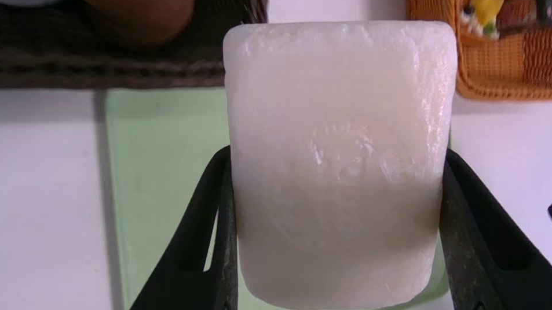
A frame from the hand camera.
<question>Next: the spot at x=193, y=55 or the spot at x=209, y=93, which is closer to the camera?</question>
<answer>the spot at x=193, y=55</answer>
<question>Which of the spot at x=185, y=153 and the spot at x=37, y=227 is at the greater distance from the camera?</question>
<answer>the spot at x=185, y=153</answer>
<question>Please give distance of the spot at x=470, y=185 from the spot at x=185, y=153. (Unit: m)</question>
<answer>approximately 0.261 m</answer>
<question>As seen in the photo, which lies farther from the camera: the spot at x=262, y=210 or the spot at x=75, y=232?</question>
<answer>the spot at x=75, y=232</answer>
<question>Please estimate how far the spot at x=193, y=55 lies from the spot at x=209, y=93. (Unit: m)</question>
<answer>approximately 0.094 m</answer>
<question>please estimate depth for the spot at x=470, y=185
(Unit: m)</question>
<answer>approximately 0.091 m</answer>
